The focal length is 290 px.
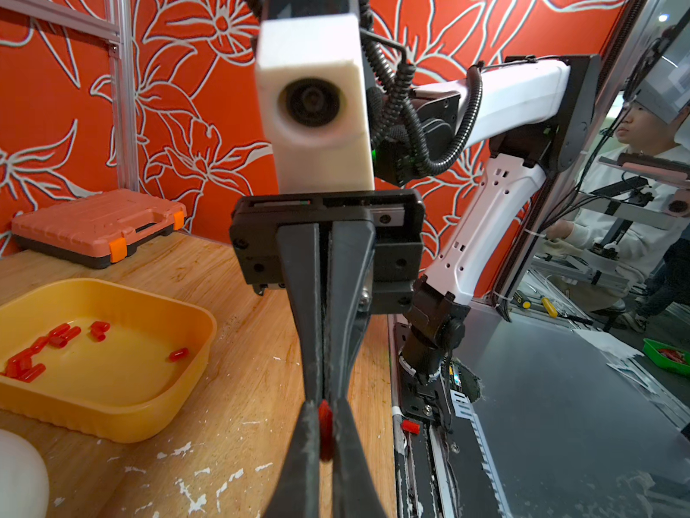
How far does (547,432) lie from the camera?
1.522ft

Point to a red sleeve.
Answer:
(325, 429)

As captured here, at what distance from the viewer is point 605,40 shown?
57.5cm

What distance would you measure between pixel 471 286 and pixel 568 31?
529 mm

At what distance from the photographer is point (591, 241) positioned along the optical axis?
1229 millimetres

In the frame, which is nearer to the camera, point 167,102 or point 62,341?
point 62,341

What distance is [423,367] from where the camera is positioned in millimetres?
469

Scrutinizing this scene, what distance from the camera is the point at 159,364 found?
0.382 metres

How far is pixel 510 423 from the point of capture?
463 millimetres

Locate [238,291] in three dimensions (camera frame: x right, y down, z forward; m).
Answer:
(-0.217, 0.060, 0.572)

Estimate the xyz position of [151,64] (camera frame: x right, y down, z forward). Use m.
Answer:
(-0.469, -0.439, 0.653)

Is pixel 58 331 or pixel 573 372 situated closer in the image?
pixel 58 331

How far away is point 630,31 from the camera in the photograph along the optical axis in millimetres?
546

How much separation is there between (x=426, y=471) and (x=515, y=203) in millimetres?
333

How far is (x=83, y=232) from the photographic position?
1.670ft

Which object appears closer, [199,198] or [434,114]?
[434,114]

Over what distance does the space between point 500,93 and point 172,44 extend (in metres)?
0.728

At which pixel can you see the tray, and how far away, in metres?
(130, 294), 0.402 metres

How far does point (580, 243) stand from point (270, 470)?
1379mm
